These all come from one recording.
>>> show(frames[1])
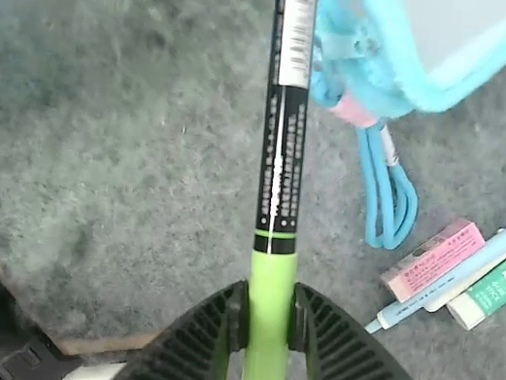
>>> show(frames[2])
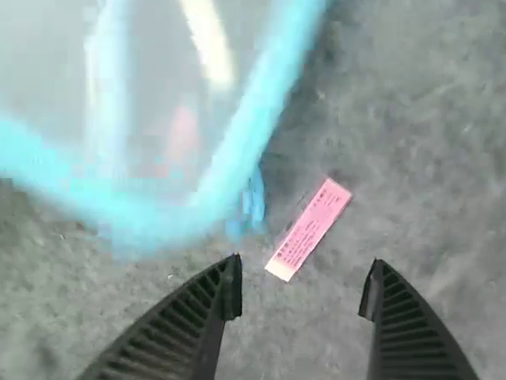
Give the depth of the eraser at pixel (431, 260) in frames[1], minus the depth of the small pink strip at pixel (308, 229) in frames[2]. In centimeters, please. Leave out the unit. 3.4
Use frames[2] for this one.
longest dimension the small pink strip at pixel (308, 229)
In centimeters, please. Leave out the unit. 6.0
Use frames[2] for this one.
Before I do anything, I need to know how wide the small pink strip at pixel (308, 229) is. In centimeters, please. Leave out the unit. 1.7
